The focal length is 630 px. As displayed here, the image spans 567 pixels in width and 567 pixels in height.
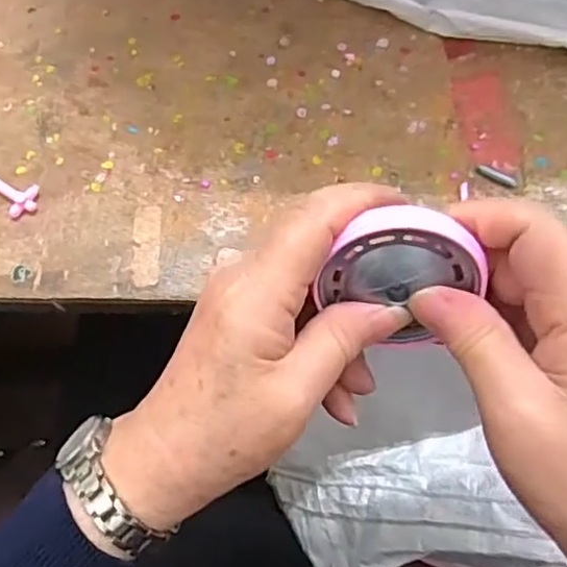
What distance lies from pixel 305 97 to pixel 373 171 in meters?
0.063

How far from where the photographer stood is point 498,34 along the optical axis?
0.377m

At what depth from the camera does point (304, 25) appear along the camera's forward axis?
0.398m

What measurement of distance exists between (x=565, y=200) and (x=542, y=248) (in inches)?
5.89

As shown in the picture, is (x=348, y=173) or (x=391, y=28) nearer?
(x=348, y=173)

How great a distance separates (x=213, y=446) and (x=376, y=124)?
22.3 centimetres

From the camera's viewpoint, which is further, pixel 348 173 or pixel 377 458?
pixel 377 458

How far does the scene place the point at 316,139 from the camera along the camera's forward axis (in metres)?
0.365

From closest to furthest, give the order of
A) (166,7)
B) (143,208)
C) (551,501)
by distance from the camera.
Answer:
(551,501) → (143,208) → (166,7)

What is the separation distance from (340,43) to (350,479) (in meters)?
0.277

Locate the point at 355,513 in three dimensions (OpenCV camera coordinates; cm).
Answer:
(4.5, 14.6, 41.9)

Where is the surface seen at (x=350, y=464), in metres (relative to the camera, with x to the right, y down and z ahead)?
(0.042, 0.116, 0.423)

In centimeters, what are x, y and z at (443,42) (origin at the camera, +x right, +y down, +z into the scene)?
(9.9, -15.1, 40.0)

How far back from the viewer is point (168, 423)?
232 millimetres

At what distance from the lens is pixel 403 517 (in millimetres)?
390

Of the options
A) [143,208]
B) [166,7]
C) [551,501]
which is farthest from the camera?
[166,7]

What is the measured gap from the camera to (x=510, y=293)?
24.9 centimetres

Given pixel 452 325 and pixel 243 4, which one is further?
pixel 243 4

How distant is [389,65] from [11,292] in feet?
0.844

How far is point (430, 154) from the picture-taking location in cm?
36.4

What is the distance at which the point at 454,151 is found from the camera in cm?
36.5

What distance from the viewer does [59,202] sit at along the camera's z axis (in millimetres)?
341

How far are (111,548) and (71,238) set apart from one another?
165 mm
